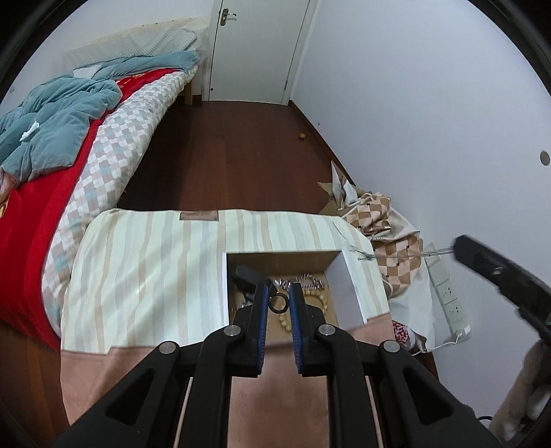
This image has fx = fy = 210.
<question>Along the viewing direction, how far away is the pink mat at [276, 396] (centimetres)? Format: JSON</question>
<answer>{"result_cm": 22.6}</answer>
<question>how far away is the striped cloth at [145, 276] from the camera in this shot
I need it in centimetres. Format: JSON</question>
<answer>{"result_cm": 28.0}</answer>
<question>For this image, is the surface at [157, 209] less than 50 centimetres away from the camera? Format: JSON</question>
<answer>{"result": false}</answer>
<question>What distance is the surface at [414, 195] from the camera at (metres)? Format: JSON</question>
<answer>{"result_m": 0.785}</answer>
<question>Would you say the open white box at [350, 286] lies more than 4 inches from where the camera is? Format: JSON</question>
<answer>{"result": true}</answer>
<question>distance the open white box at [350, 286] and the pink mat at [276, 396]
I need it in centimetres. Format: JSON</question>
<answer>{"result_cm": 19.0}</answer>
